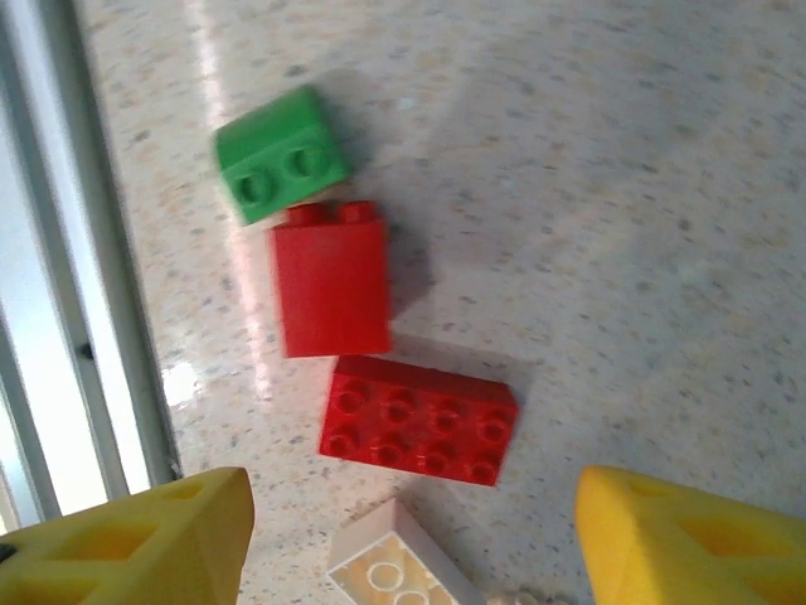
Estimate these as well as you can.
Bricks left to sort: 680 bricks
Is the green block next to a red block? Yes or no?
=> Yes
0.6 in of clearance, enough for the green brick seen at 280,154?
=> no
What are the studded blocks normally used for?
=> Building toy structures
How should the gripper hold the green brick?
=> Gently, by its opposite sides
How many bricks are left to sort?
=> 680 bricks
